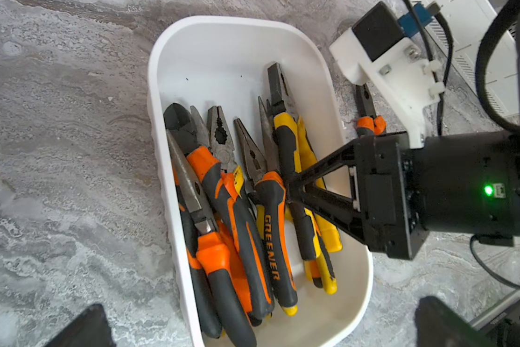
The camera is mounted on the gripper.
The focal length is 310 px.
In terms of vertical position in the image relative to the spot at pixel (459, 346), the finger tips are further up.
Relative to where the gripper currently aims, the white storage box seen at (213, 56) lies 4.3 cm left and 2.1 cm up.
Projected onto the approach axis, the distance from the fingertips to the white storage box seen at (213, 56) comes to 21.0 cm.
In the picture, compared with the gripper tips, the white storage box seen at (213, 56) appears higher.
